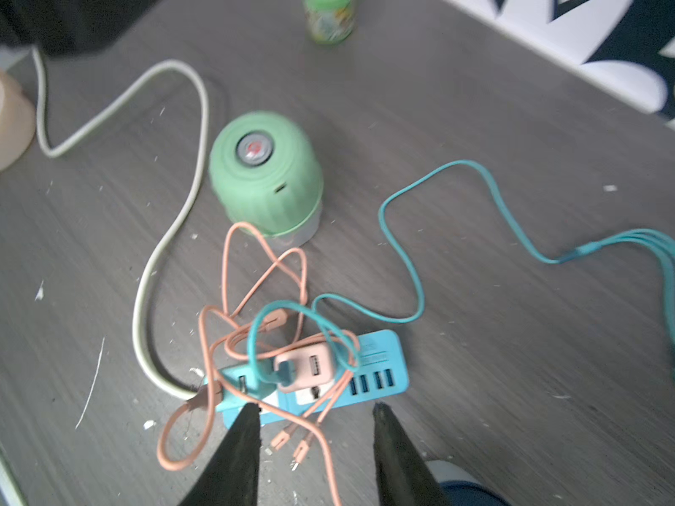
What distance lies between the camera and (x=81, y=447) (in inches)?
10.19

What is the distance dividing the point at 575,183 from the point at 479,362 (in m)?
0.212

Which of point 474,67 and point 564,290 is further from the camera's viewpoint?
point 474,67

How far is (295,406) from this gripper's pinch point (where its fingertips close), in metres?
0.156

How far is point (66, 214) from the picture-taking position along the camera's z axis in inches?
12.98

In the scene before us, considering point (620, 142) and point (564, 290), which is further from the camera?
point (620, 142)

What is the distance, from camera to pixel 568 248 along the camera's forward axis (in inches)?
11.49

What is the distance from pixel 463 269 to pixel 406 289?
61 millimetres

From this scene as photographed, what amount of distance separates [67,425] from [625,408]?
50.9 centimetres

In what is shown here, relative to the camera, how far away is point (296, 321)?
28.2 cm

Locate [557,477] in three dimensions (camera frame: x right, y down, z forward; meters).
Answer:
(0.181, 0.173, 0.237)

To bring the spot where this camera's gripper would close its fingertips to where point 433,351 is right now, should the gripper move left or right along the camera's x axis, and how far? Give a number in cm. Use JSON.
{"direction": "right", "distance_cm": 9.1}

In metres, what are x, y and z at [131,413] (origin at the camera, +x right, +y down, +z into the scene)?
(-0.197, 0.144, 0.265)

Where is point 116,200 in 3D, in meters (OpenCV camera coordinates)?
(-0.264, -0.058, 0.331)

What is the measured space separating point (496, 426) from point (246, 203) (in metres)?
0.273

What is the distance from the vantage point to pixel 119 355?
0.281m

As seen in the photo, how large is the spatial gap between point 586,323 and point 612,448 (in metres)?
0.096

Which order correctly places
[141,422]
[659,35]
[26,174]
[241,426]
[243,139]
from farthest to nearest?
[26,174], [659,35], [141,422], [243,139], [241,426]

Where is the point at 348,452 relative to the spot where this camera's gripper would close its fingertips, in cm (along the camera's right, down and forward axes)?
(1.1, 11.2, 15.4)

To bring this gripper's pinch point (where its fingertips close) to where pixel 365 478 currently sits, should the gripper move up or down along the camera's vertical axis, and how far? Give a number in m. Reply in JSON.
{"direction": "down", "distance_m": 0.130}

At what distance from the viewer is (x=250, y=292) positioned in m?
0.288

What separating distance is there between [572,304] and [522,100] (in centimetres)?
22.7

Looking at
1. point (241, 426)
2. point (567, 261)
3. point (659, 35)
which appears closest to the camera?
point (241, 426)

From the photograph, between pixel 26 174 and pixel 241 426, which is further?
pixel 26 174

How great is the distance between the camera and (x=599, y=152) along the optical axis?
322mm

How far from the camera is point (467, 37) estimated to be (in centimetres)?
37.8

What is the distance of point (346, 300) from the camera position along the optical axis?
0.905ft
